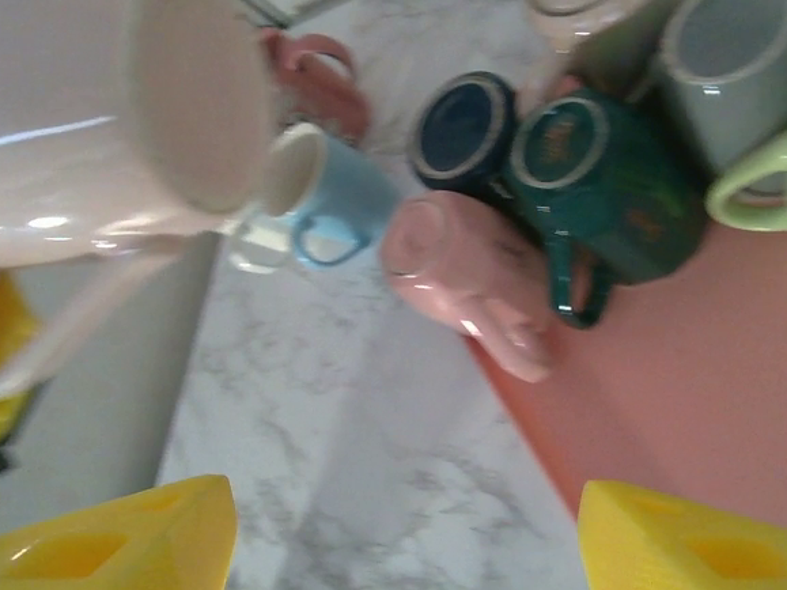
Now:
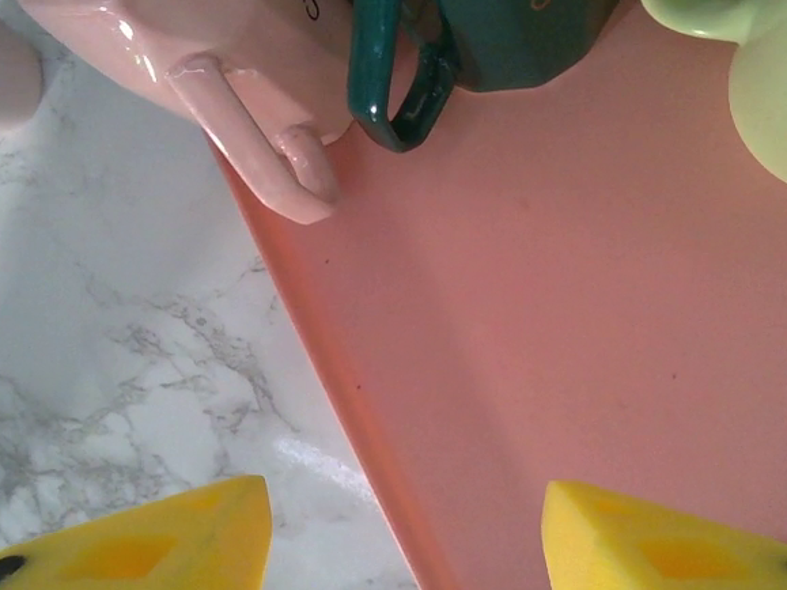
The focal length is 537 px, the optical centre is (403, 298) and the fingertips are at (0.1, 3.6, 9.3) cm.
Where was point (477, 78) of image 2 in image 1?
[628, 279]
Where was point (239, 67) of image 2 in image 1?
[489, 298]
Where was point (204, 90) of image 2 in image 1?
[471, 313]
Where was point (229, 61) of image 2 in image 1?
[483, 296]
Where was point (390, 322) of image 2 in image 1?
[598, 443]
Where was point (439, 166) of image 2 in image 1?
[613, 334]
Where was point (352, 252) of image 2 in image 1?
[565, 398]
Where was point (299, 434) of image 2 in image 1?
[543, 539]
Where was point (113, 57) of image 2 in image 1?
[426, 304]
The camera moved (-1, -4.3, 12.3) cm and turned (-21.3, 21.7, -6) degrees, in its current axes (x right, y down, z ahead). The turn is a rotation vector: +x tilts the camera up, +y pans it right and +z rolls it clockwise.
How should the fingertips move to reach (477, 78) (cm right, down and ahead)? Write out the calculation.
In image 1: (628, 279)
Lens distortion: small
Corrected for the turn = (628, 279) rotated by (21.3, -21.7, 6) degrees = (431, 89)
Parallax in x = 431 - 477 = -46 px
Pixels from centre = 431 - 403 = 28 px
Depth = (focal length * move right - pixels from centre * move ahead) / parallax = (537 * (-1) - 28 * 12.3) / (-46) = (-537 - 344.4) / (-46) = -881.4 / (-46) = 19.2 cm
Right of the camera = (x - centre x) * depth / focal length = (477 - 403) * 19.2 / 537 = 2.6 cm
Down from the camera = (y - centre y) * depth / focal length = (78 - 298) * 19.2 / 537 = -7.9 cm
Offset = (right, down, depth) - fingertips = (2.6, -7.9, 19.2) - (0.1, 3.6, 9.3) = (2.5, -11.5, 9.9) cm
Would closing now pinch that exact spot? no
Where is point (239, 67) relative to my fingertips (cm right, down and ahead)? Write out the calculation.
In image 1: (489, 298)
Lens distortion: small
Corrected for the turn = (489, 298) rotated by (21.3, -21.7, 6) degrees = (290, 84)
Parallax in x = 290 - 239 = 51 px
Pixels from centre = 290 - 403 = -113 px
Depth = (focal length * move right - pixels from centre * move ahead) / parallax = (537 * (-1) - (-113) * 12.3) / 51 = (-537 - (-1389.9)) / 51 = 852.9 / 51 = 16.7 cm
Right of the camera = (x - centre x) * depth / focal length = (239 - 403) * 16.7 / 537 = -5.1 cm
Down from the camera = (y - centre y) * depth / focal length = (67 - 298) * 16.7 / 537 = -7.2 cm
Offset = (right, down, depth) - fingertips = (-5.1, -7.2, 16.7) - (0.1, 3.6, 9.3) = (-5.2, -10.8, 7.4) cm
Would closing now pinch that exact spot? no
